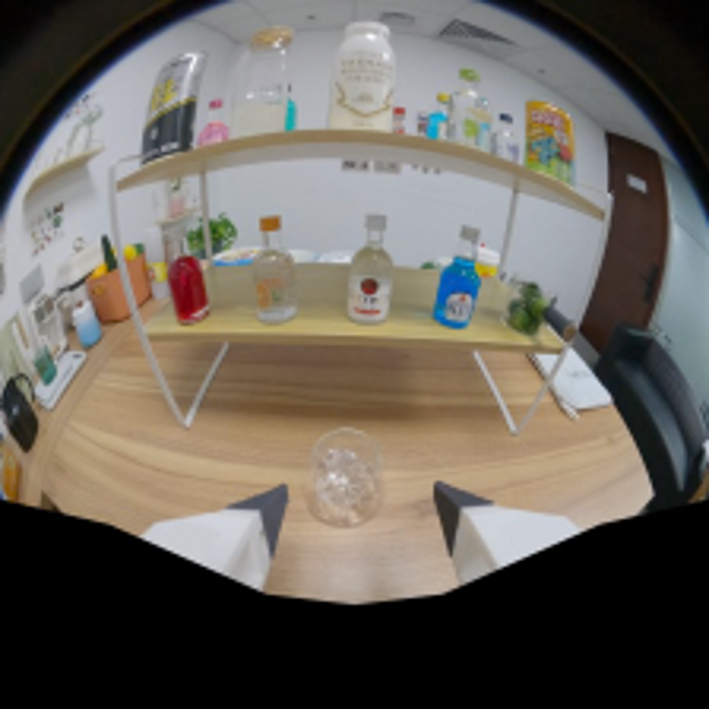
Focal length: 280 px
(1) Along the viewing direction, how far away is point column 359, row 242? (Unit: cm)
Solution: 195 centimeters
(2) Tell me how far into the scene point column 242, row 219 sits, measured from the camera. (Unit: cm)
Solution: 180 centimeters
(3) Point column 365, row 163 is how far from the camera? (Unit: cm)
Solution: 158 centimeters
(4) I'd like to know the distance between point column 359, row 242 and point column 235, row 254. (Unit: cm)
Solution: 151 centimeters
(5) Estimate depth: point column 134, row 238. (Unit: cm)
Solution: 87 centimeters
(6) What distance is point column 337, row 523 from the camera at? (Unit: cm)
Solution: 24 centimeters
